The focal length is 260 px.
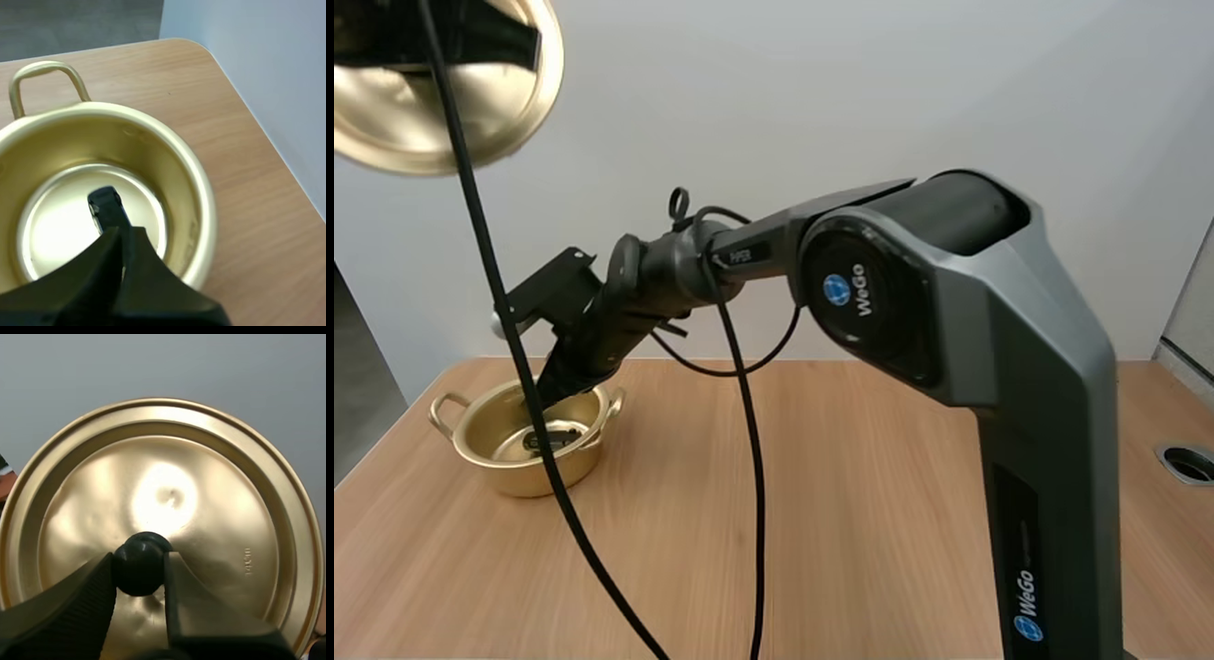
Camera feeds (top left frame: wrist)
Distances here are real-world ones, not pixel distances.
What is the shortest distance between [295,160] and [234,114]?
85 millimetres

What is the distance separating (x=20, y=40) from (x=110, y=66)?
55.87 inches

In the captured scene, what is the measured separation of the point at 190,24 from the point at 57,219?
0.331m

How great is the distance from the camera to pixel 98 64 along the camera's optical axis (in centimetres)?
32.2

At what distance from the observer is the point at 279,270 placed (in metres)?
0.238

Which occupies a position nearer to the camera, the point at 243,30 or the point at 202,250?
the point at 202,250

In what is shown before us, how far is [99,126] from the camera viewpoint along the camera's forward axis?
0.672ft

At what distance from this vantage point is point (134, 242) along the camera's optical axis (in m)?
0.096

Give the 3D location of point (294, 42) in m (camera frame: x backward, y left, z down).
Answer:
(-0.241, -0.119, -0.110)

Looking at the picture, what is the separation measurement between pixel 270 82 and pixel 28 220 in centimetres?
26.9

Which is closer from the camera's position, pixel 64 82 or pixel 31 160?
pixel 31 160

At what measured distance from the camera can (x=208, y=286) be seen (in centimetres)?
22.1

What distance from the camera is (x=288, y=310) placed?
22.2 cm

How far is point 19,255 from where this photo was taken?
185mm

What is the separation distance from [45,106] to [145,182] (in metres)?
0.145

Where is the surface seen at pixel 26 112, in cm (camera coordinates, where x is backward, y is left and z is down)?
(-27.2, 14.4, -5.3)

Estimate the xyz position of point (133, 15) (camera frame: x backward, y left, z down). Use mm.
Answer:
(-1665, 188, -939)

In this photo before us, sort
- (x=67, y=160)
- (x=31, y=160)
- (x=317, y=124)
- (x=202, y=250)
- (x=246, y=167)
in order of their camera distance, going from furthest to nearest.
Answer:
(x=246, y=167) → (x=317, y=124) → (x=67, y=160) → (x=31, y=160) → (x=202, y=250)

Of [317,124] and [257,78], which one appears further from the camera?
[257,78]

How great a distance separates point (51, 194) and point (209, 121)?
18.8 centimetres

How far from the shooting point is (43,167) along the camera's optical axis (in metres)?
0.210

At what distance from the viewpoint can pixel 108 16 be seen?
1.619 metres

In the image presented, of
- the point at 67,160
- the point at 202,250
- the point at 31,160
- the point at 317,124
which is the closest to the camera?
the point at 202,250
